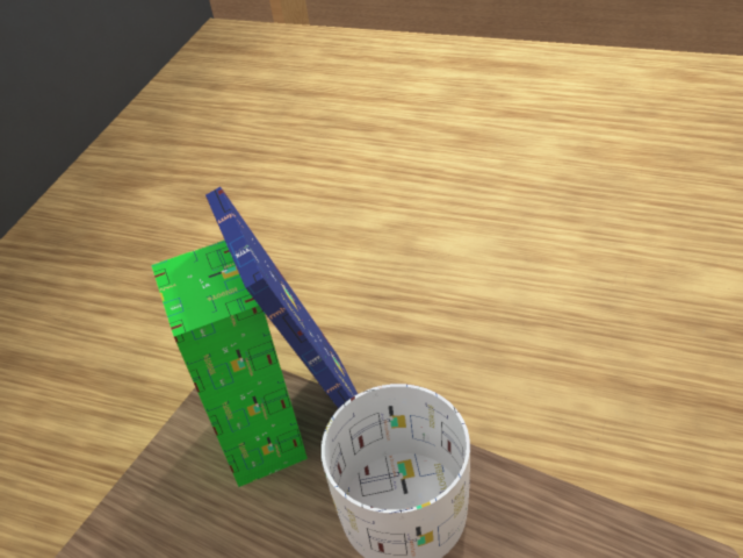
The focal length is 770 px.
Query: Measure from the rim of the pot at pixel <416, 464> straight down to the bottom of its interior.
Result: about 9 cm
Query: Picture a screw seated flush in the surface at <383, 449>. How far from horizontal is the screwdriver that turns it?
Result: about 4 deg
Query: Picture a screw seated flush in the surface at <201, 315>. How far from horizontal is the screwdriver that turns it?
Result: about 90 deg
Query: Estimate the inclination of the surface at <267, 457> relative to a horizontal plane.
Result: about 90 deg
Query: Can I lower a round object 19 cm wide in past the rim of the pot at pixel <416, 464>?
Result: no
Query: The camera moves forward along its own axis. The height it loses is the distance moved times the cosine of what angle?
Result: about 45 deg
